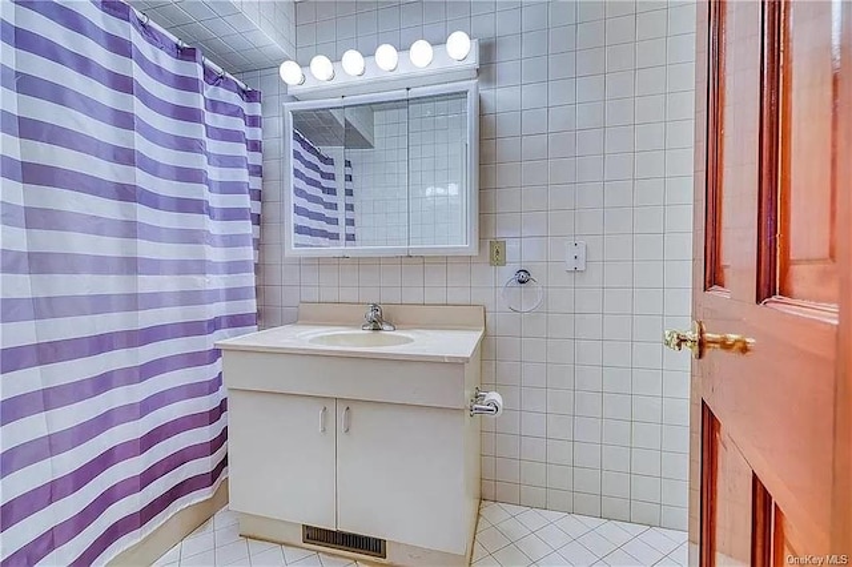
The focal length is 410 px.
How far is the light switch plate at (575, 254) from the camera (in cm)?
159.5
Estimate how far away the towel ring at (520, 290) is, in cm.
164.4
